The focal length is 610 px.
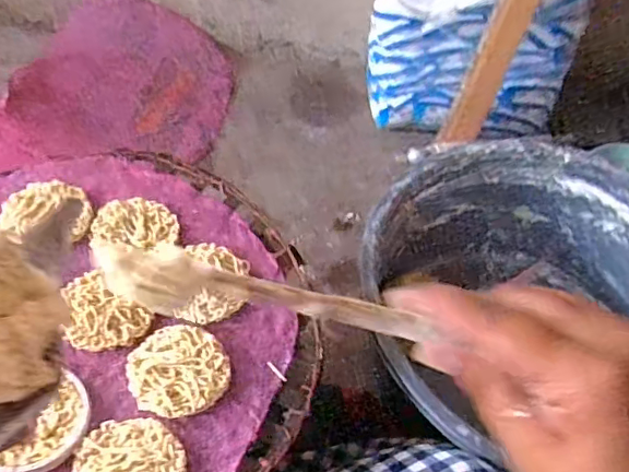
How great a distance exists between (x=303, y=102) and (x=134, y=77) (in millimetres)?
268

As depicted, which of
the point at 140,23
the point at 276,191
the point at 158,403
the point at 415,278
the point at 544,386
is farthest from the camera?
the point at 140,23

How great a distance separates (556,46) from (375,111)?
0.854ft

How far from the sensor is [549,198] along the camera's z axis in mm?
791

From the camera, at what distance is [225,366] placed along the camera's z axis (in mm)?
470

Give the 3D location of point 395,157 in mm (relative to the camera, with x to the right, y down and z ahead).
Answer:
(123, -118, 976)

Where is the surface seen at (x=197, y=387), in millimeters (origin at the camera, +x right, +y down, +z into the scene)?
(-90, 115, 454)

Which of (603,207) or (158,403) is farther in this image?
(603,207)

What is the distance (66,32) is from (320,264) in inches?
22.77

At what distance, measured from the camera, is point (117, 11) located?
98.9 cm

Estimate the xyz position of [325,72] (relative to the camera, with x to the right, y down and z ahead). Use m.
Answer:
(0.016, -0.268, 1.056)

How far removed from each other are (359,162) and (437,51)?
0.627 ft

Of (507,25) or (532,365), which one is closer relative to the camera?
(532,365)

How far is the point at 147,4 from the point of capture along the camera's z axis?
995 millimetres

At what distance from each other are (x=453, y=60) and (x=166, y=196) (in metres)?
0.53

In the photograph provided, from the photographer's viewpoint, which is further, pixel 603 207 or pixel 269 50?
pixel 269 50

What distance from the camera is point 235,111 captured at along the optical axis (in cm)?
98.3

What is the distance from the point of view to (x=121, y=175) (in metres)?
0.58

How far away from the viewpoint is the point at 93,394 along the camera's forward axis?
44.8 centimetres

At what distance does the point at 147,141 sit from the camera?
908 mm

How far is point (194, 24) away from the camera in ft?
3.31

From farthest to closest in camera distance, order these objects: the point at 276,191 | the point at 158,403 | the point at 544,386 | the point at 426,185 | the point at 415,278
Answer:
the point at 276,191, the point at 415,278, the point at 426,185, the point at 158,403, the point at 544,386

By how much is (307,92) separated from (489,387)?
2.834ft
